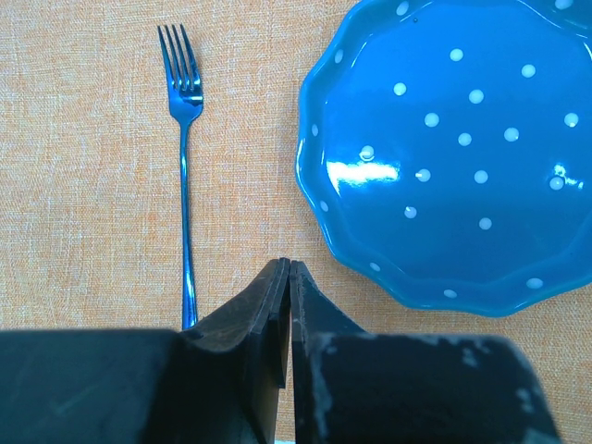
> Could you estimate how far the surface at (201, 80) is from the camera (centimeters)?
23.2 centimeters
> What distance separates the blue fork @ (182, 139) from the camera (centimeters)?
23.5 centimeters
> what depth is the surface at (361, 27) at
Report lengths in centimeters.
20.8 centimeters
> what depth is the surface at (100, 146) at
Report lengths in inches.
9.7 inches
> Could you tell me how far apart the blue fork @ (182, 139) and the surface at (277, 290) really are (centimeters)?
16.4 centimeters
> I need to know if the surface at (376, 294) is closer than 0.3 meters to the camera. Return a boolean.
true
